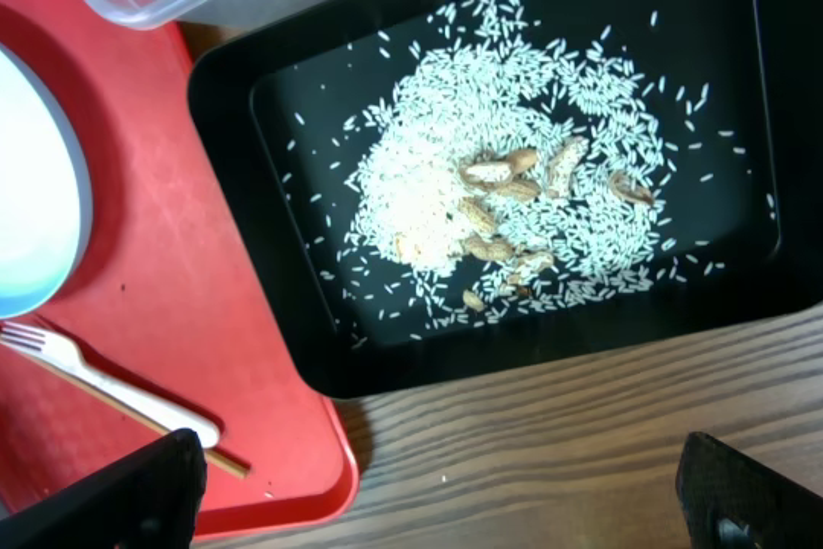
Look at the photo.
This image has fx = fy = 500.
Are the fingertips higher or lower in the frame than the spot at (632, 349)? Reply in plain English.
In the frame, the fingertips appear lower than the spot at (632, 349).
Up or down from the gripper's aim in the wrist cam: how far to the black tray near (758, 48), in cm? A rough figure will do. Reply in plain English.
That's 7 centimeters up, gripper frame.
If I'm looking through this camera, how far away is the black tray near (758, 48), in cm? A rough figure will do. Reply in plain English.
Approximately 22 centimeters.
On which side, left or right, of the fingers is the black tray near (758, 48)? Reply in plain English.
From what I can see, right.
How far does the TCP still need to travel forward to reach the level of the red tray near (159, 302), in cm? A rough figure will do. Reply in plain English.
20 centimeters ahead.
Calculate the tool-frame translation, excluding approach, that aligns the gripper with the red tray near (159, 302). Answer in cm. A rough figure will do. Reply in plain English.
You'd move 18 centimeters to the left and 8 centimeters down.
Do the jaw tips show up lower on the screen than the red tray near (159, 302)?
Yes.
